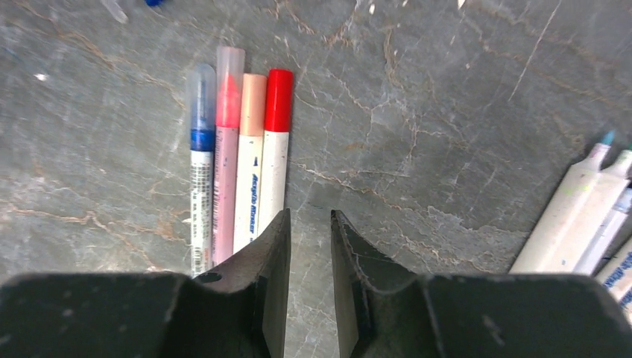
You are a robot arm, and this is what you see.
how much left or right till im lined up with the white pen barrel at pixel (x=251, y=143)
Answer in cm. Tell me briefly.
Something like 3.0 cm left.
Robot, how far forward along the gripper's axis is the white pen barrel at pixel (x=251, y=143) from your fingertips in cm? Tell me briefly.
About 3.6 cm, forward only.
